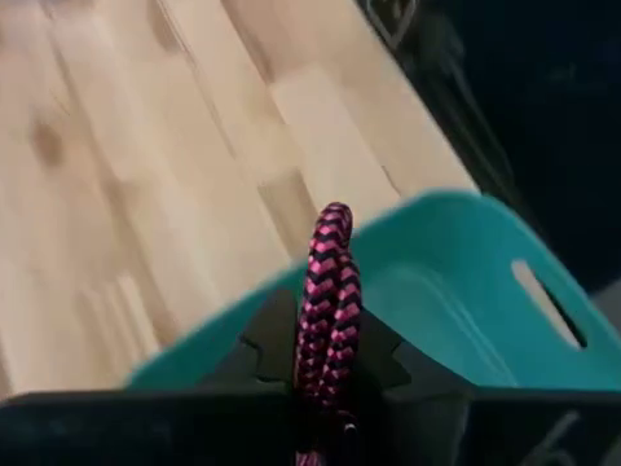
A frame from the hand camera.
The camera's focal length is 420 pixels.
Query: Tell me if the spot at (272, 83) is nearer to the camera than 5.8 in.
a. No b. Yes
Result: a. No
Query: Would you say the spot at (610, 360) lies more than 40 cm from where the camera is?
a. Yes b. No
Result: b. No
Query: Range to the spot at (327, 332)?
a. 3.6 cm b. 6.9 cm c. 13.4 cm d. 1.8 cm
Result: b. 6.9 cm
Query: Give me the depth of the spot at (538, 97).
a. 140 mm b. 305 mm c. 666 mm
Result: b. 305 mm
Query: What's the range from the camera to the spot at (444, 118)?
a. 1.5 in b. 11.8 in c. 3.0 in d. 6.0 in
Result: b. 11.8 in
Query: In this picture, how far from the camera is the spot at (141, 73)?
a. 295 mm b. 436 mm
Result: a. 295 mm
